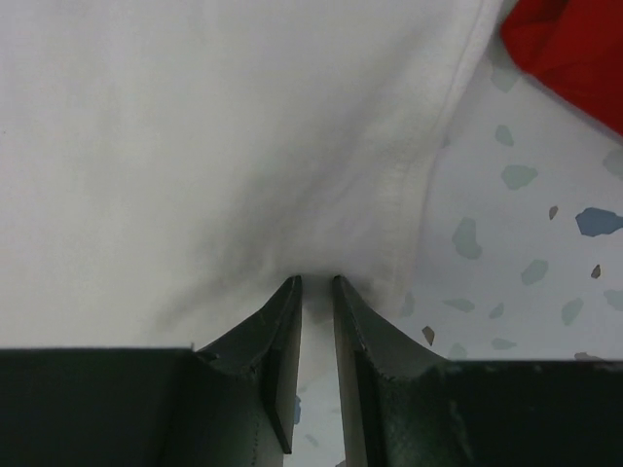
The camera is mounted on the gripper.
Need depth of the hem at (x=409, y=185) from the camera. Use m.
0.132

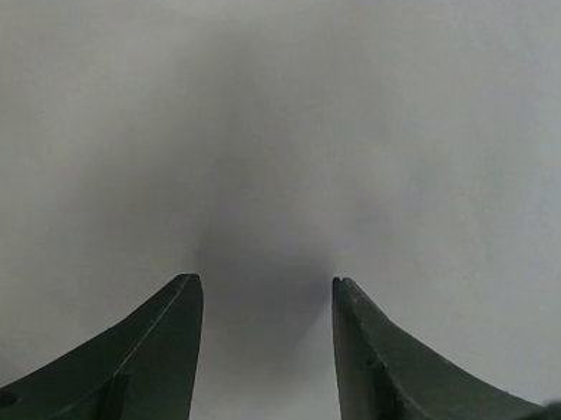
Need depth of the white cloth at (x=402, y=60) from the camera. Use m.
0.141

